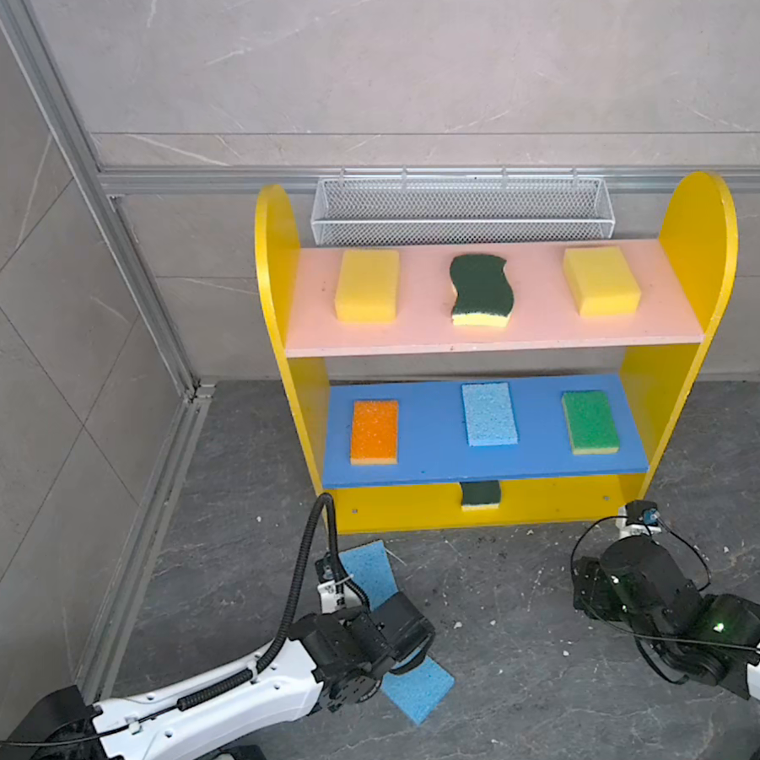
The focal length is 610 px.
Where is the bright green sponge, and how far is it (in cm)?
(591, 427), 94.4 cm
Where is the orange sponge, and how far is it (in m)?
(374, 424), 0.947 m
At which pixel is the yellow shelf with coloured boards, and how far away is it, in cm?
(484, 383), 100.7 cm
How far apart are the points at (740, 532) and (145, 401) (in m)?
1.069
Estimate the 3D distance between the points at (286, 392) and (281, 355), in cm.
6.1
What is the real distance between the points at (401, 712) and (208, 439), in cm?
61.6
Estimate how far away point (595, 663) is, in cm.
87.7
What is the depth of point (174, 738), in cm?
45.9
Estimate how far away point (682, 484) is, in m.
1.077
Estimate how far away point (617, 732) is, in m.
0.820
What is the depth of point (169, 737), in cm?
45.7
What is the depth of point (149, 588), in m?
0.956
